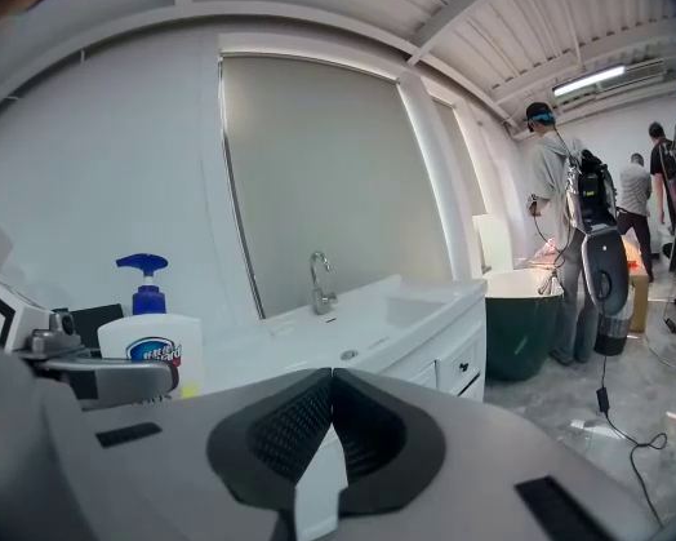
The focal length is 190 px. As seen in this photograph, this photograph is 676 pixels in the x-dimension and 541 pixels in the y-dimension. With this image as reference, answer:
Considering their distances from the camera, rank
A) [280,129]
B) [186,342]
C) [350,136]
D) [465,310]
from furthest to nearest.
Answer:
[350,136] → [280,129] → [465,310] → [186,342]

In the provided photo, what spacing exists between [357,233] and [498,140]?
3242 millimetres

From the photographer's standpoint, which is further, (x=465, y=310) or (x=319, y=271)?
(x=319, y=271)

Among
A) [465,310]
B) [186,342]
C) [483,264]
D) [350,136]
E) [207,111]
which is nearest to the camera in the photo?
[186,342]

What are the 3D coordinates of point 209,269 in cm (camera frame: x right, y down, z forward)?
(-50.0, -0.3, 67.9)

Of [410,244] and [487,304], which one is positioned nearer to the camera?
[487,304]

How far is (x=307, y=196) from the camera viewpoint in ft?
3.29

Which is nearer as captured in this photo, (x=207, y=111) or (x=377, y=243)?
(x=207, y=111)

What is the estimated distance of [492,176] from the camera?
1.83 meters

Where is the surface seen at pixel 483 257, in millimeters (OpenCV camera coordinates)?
(1844, -156, 2138)

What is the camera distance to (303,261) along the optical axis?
0.98 metres

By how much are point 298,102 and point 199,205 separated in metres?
0.93

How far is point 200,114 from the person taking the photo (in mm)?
626

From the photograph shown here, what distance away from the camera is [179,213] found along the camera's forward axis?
624 mm

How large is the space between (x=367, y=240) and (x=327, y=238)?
0.26 m

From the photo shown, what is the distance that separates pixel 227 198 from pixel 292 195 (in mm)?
352

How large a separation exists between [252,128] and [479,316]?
1.39 m

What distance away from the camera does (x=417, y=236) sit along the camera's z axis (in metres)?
1.37

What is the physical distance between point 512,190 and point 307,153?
3.06 meters

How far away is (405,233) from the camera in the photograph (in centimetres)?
131.7

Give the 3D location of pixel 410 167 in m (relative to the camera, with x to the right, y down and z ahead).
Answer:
(0.586, -0.826, 1.395)

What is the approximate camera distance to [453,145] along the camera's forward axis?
1.79 meters

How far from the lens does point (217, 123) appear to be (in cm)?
66.2
